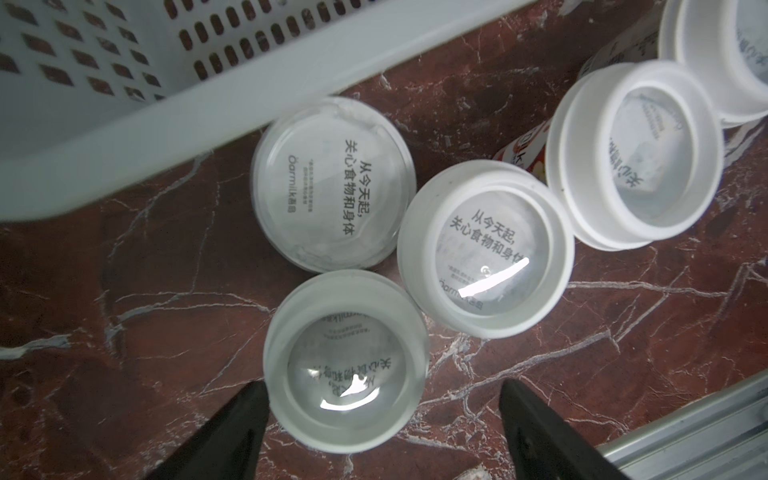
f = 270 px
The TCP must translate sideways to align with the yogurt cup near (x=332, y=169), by 2.2 centimetres to the left.
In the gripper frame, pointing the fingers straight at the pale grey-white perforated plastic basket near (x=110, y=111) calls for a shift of 11.3 centimetres to the left and 8.2 centimetres up.
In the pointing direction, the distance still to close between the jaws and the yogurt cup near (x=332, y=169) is 5.6 centimetres.
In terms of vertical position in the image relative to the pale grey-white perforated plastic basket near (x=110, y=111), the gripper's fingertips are further down.
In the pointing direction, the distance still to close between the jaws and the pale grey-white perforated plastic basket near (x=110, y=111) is 6.0 centimetres.
